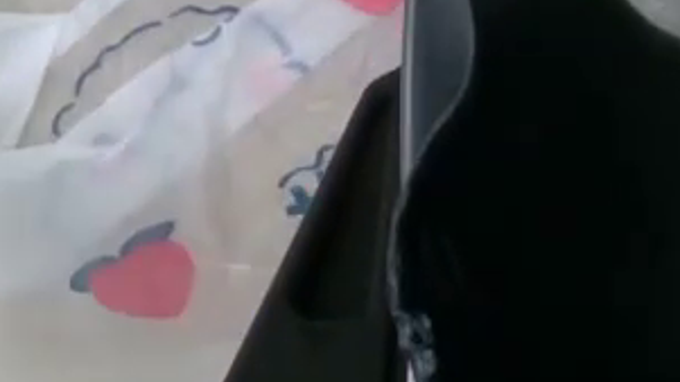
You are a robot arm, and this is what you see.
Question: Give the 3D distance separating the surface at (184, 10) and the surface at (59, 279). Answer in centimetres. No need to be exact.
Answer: 8 cm

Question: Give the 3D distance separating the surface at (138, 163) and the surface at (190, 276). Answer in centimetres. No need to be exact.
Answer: 3 cm

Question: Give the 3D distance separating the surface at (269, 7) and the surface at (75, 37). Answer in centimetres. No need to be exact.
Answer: 5 cm

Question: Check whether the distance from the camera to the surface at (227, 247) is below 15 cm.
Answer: No

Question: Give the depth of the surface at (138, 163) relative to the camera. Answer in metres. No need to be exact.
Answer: 0.20 m

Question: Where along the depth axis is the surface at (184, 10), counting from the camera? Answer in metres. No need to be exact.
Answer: 0.21 m

